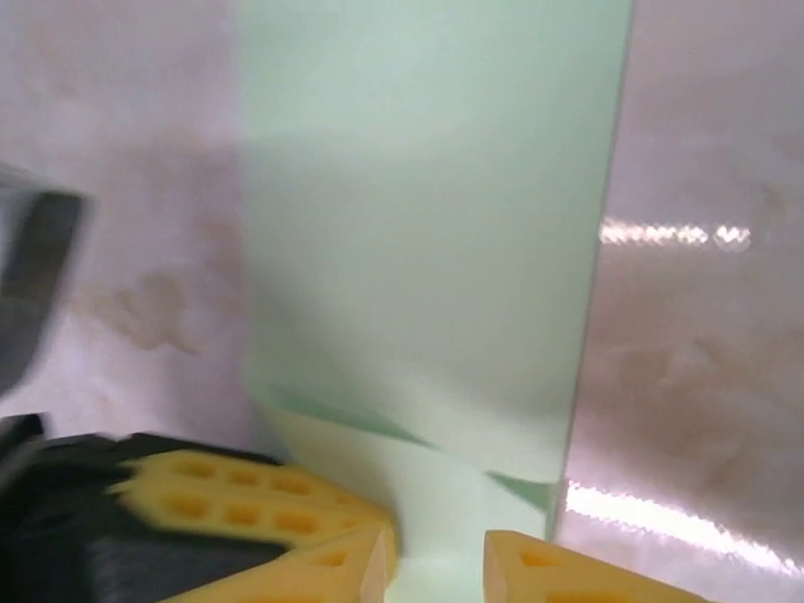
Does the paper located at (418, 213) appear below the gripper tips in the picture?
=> nope
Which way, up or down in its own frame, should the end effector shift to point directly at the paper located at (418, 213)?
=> up
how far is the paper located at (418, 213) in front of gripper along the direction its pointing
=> roughly 48 millimetres
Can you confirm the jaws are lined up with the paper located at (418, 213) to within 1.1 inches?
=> nope
